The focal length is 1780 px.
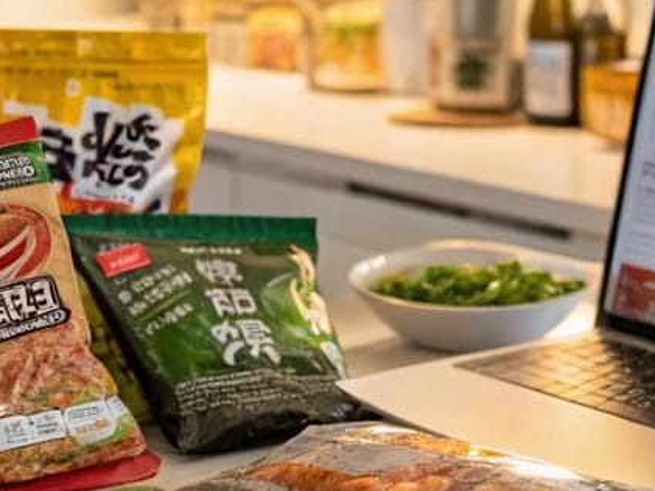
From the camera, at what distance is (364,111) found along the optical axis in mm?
3215

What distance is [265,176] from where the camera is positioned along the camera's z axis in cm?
292

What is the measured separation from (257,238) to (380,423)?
0.28m

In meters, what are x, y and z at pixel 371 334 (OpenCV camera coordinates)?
(0.04, 0.08, 1.64)

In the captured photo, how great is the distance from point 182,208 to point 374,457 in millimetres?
513

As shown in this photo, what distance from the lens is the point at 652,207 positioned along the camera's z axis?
1.48 m

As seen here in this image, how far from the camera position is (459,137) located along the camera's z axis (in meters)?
2.94

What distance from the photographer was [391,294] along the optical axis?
158cm

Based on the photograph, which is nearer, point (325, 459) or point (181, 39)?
point (325, 459)

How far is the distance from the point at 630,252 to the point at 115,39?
19.4 inches

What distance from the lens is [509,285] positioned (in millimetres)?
1569

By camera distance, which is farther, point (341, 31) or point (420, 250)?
point (341, 31)

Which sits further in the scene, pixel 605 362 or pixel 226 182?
pixel 226 182

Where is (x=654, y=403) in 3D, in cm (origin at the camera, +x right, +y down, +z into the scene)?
(25, 12, 133)

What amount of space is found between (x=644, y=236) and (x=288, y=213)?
1414 mm

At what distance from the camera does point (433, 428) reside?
50.8 inches

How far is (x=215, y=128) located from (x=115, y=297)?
5.37 ft

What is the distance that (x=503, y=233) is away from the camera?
2.52 metres

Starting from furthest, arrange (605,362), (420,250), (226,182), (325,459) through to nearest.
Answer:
(226,182) → (420,250) → (605,362) → (325,459)

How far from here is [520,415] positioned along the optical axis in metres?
1.32

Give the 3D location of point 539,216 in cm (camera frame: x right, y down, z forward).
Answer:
(29, -4, 243)

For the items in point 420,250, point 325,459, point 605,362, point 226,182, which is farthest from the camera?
point 226,182

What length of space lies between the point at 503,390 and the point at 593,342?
151mm
